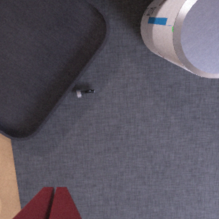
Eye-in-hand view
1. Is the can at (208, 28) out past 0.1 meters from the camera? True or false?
true
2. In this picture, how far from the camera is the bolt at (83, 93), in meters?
approximately 0.333 meters
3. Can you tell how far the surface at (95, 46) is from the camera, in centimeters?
approximately 32.1 centimeters
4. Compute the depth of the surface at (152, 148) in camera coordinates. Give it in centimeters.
approximately 37.0 centimeters
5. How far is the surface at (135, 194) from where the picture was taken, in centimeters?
approximately 38.8 centimeters
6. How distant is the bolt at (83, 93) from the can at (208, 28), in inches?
approximately 6.3 inches
